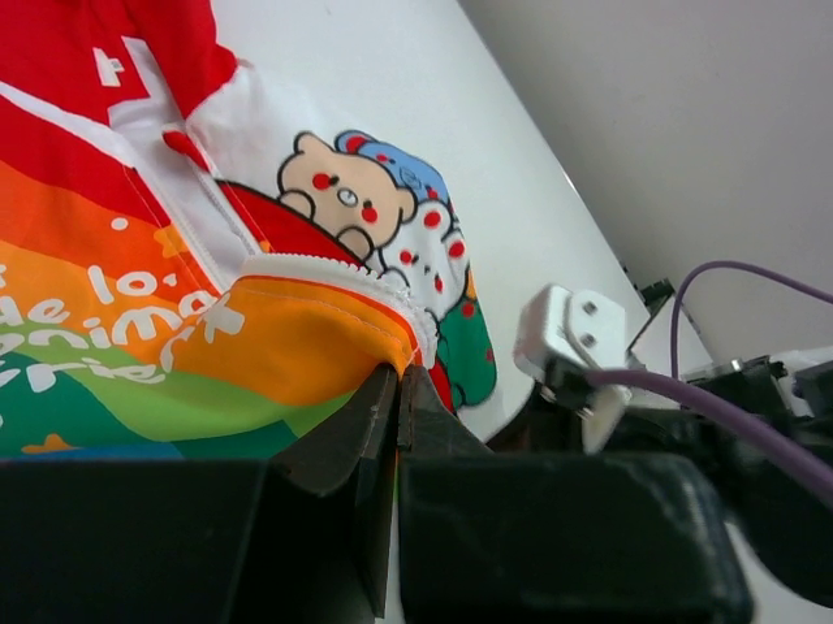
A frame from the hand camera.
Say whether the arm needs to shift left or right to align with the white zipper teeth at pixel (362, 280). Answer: Left
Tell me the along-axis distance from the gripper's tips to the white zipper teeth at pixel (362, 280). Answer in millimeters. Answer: 23 mm
